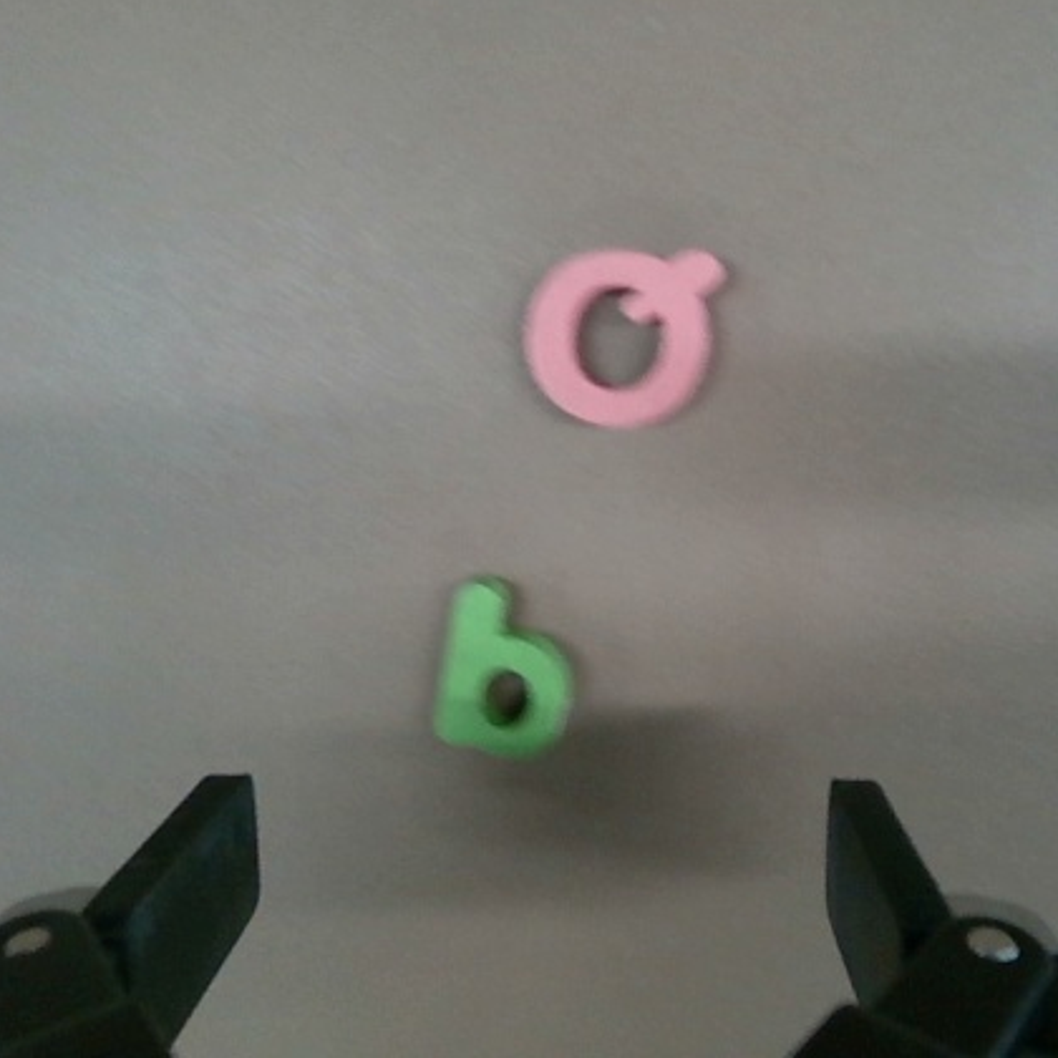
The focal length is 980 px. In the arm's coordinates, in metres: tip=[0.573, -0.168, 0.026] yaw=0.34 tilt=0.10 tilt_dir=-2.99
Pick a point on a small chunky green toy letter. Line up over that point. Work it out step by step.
Small chunky green toy letter: pixel (507, 678)
Going straight down, the gripper lands at: (567, 759)
Offset right in the picture ≈ -0.012 m
Offset up in the picture ≈ 0.017 m
Picture right, in the arm's axes = (cos(yaw), sin(yaw)) = (cos(0.34), sin(0.34)) = (0.943, 0.333)
Picture up, in the arm's axes = (-sin(yaw), cos(yaw)) = (-0.333, 0.943)
Move = offset right × picture right + offset up × picture up = -0.012 × (0.943, 0.333) + 0.017 × (-0.333, 0.943) = (-0.017, 0.012) m
Target = tip + move = (0.573, -0.168) + (-0.017, 0.012) = (0.556, -0.156) m
Distance to move = √((-0.017)² + 0.012²) = 0.021 m
Lined up already (within 0.02 m)? 0.021 ≥ 0.02, so no
